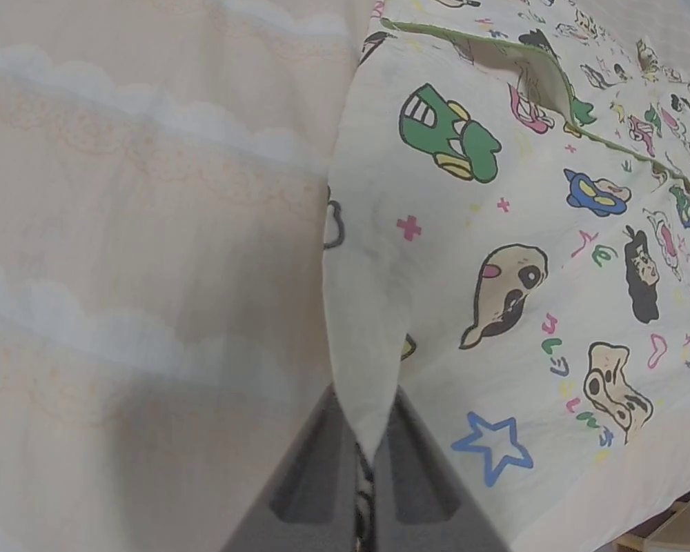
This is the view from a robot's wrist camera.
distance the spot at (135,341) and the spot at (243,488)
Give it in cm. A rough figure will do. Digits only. 5
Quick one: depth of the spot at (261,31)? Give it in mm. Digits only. 135
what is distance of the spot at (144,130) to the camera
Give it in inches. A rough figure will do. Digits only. 4
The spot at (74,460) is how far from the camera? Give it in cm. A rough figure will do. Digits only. 8
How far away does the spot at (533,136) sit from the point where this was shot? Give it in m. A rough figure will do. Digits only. 0.16
